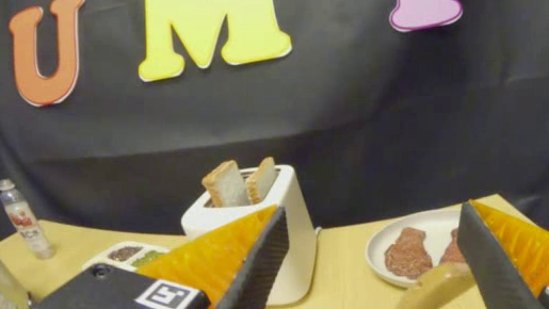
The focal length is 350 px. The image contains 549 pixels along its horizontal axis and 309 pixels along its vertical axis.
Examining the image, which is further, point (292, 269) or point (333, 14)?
point (333, 14)

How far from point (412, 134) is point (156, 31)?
2.072ft

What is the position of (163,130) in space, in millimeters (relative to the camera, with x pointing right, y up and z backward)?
(-252, 48, -745)

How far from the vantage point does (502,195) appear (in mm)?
700

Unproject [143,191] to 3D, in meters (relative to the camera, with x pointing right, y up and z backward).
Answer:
(-0.318, -0.114, -0.782)

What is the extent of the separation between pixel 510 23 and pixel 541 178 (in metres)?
0.45

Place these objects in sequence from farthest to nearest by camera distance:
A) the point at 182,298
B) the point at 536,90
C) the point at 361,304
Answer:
the point at 536,90 → the point at 361,304 → the point at 182,298

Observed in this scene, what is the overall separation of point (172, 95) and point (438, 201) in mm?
660

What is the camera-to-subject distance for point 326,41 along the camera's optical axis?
2.192 ft

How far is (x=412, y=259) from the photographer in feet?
1.38

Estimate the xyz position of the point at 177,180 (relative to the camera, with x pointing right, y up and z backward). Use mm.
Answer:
(-224, -76, -767)

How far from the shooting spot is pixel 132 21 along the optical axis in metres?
0.70

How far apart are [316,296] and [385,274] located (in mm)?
100

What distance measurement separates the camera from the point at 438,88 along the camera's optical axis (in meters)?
0.66

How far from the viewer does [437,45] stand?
634 mm

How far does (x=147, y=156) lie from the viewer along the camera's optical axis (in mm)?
760

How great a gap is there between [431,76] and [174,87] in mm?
566

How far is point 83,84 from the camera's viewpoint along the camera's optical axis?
2.428 feet

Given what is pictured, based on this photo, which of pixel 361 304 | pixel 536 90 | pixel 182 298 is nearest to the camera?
pixel 182 298

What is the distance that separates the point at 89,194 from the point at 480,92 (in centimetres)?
99.9

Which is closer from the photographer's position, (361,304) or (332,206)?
(361,304)

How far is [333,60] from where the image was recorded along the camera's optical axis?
0.67 metres
